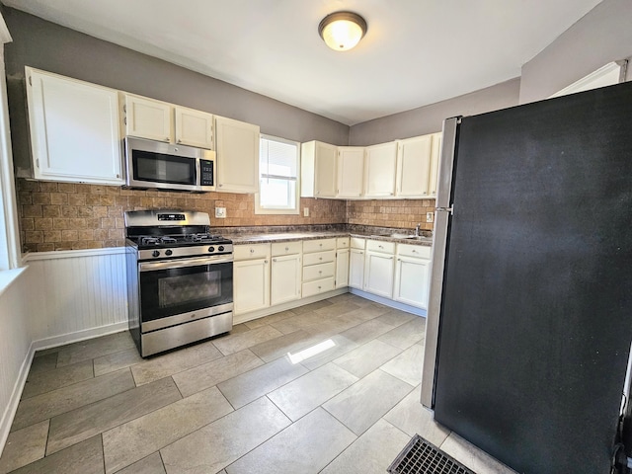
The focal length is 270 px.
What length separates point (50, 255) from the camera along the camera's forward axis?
2.24m

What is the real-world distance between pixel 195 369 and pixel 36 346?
4.64 ft

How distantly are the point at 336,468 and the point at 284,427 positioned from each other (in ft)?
1.23

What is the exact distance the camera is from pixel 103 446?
1407 mm

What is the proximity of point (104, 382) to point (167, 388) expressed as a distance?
471 mm

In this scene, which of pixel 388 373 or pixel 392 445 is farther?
pixel 388 373

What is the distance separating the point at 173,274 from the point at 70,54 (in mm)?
2053

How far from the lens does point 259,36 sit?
2.26 m

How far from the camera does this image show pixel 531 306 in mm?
1229

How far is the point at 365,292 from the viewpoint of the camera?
388 centimetres

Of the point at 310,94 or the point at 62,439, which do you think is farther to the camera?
the point at 310,94

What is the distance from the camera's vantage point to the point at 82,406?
1.68 metres

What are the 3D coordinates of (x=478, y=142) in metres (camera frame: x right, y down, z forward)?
(0.85, -0.49, 1.39)

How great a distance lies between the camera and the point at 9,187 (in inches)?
70.6

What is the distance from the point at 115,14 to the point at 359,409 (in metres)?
3.40

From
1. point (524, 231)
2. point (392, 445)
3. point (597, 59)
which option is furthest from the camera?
point (597, 59)

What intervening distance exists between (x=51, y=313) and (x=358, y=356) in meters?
2.69

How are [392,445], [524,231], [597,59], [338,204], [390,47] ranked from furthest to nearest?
[338,204], [390,47], [597,59], [392,445], [524,231]

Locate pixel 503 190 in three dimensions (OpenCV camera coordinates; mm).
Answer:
(917, -230, 1301)

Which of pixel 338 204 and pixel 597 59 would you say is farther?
pixel 338 204

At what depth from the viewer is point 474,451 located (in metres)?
1.44

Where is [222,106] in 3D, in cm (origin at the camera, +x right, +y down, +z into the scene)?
(-110, -154, 313)

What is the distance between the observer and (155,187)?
2.41 meters
